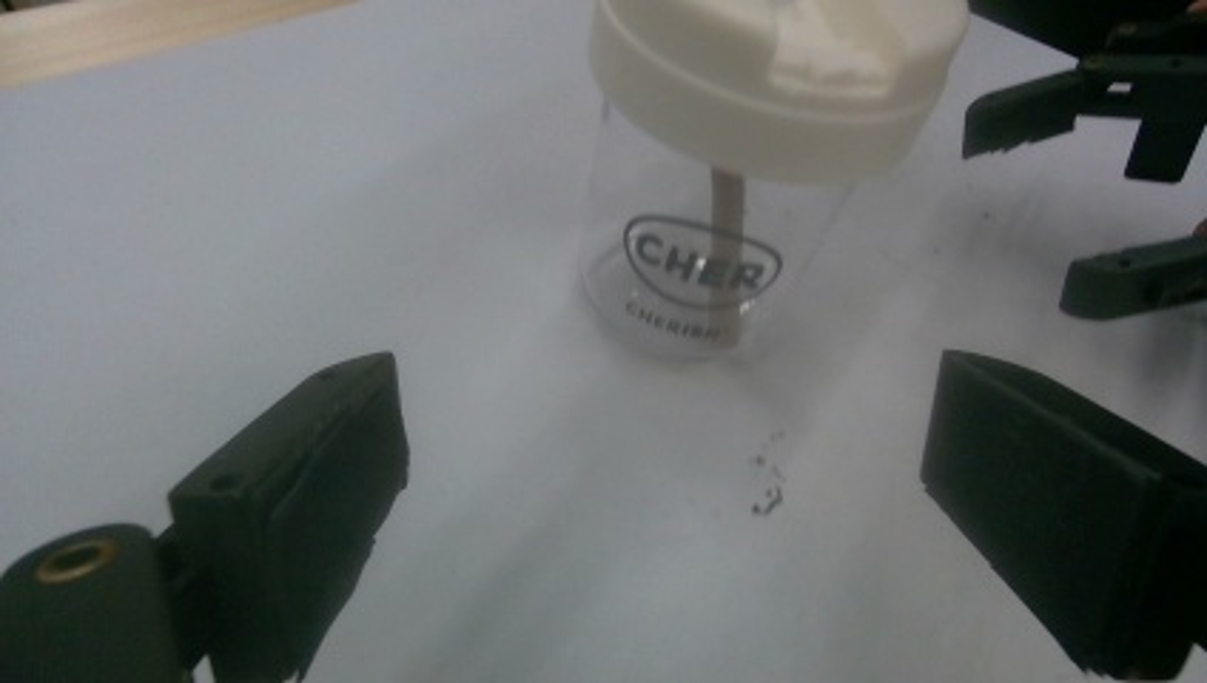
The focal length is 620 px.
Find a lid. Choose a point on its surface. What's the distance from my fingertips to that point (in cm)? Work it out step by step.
Where the fingertips would meet: pixel (659, 377), depth ≈ 11.2 cm
Lid: pixel (787, 89), depth ≈ 11.8 cm
Forward = object depth - fingertip depth = 11.8 - 11.2 = 0.6 cm
Right of the fingertips ≈ 2.5 cm
Down from the fingertips ≈ -5.5 cm
Total distance = √(forward² + right² + down²) = √(0.6² + 2.5² + (-5.5)²) = 6.1 cm
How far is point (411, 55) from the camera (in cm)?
29.3
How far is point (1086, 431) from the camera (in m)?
0.07
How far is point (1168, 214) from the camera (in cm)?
31.8
